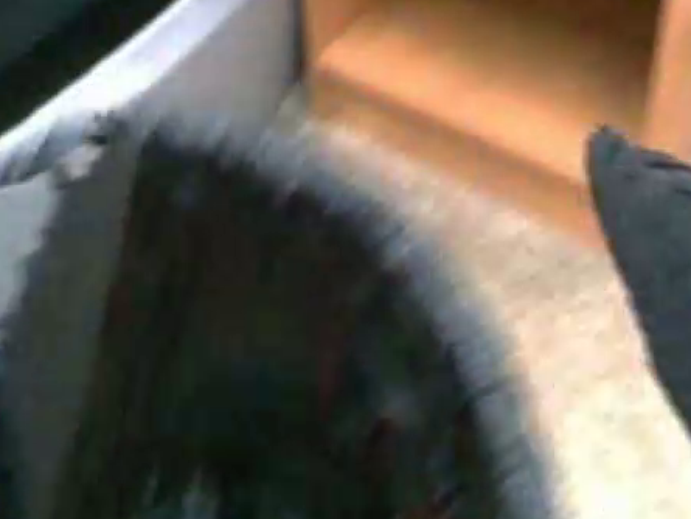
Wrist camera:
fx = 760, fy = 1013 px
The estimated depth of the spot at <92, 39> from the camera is 0.65 meters.
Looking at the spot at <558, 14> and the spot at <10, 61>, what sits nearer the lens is the spot at <10, 61>.
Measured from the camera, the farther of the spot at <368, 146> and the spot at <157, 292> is the spot at <368, 146>.
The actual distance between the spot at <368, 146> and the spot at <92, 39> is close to 0.34 meters.
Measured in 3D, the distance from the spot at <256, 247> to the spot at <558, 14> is 0.68 meters.
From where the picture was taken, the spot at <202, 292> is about 0.34 meters away.
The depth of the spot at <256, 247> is 0.32 meters.
